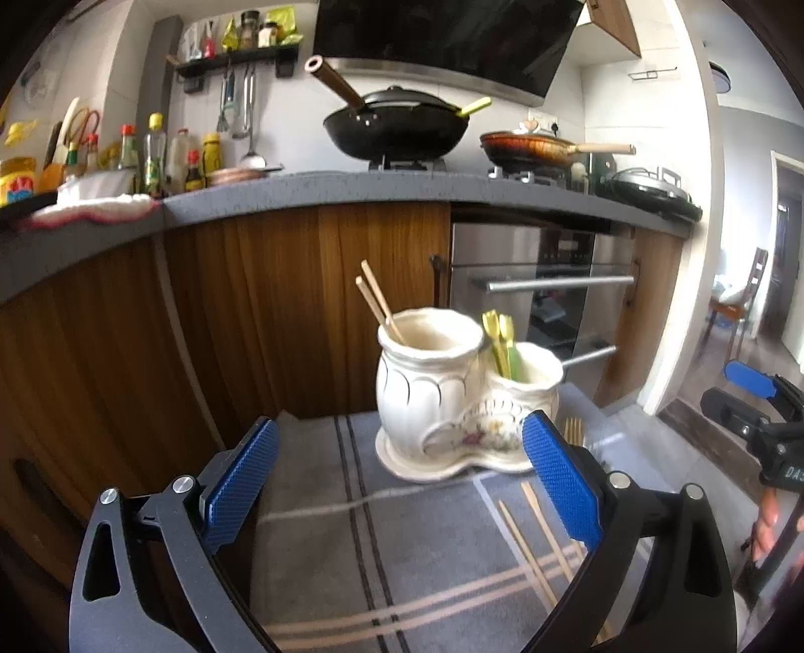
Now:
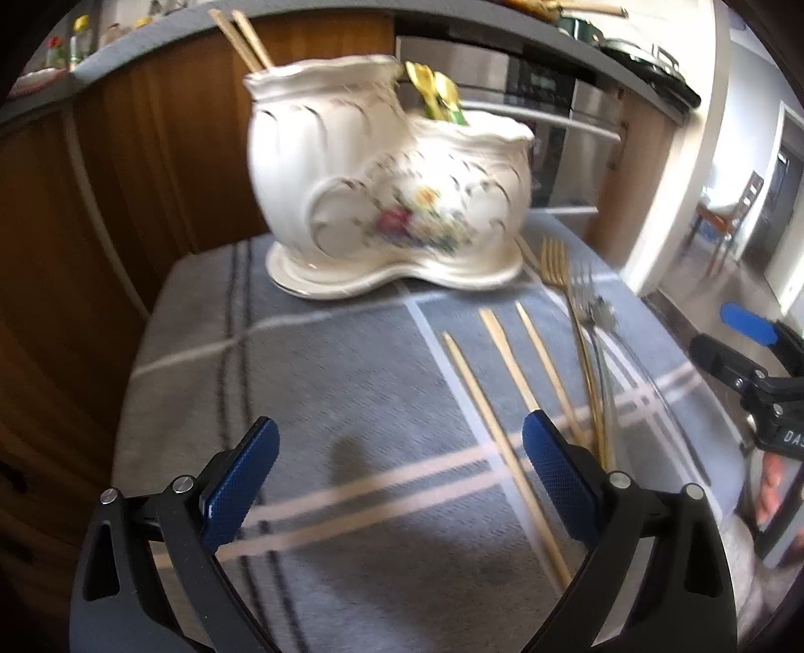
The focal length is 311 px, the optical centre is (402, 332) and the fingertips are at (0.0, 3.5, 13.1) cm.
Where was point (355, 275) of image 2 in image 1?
[443, 466]
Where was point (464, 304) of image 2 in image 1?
[510, 479]
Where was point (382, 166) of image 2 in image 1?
[471, 411]
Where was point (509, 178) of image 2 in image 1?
[546, 408]
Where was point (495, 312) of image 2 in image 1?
[531, 484]
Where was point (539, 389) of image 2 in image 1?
[557, 531]
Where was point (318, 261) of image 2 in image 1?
[421, 459]
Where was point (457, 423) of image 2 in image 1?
[507, 554]
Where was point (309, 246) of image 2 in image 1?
[418, 453]
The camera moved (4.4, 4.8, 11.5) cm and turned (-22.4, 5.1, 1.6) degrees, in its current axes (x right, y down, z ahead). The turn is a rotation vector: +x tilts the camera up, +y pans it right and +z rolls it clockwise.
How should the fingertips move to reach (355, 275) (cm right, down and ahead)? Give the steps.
Same point in image 1: (443, 466)
Lens distortion: too large to triangulate
Depth ≈ 19.2 cm
Right of the camera = (x - centre x) × depth / focal length = (355 - 402) × 19.2 / 311 = -2.9 cm
Down from the camera = (y - centre y) × depth / focal length = (275 - 332) × 19.2 / 311 = -3.5 cm
From the fingertips = (right, down, depth) - fingertips = (-2.9, -3.5, 19.2) - (0.0, 3.5, 13.1) = (-2.9, -7.0, 6.1) cm
Would the fingertips close on that exact spot? no
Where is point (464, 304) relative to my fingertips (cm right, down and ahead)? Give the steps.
Same point in image 1: (510, 479)
Lens distortion: too large to triangulate
Depth ≈ 21.5 cm
Right of the camera = (x - centre x) × depth / focal length = (464 - 402) × 21.5 / 311 = 4.3 cm
Down from the camera = (y - centre y) × depth / focal length = (304 - 332) × 21.5 / 311 = -1.9 cm
From the fingertips = (right, down, depth) - fingertips = (4.3, -1.9, 21.5) - (0.0, 3.5, 13.1) = (4.3, -5.4, 8.4) cm
Would the fingertips close on that exact spot? no
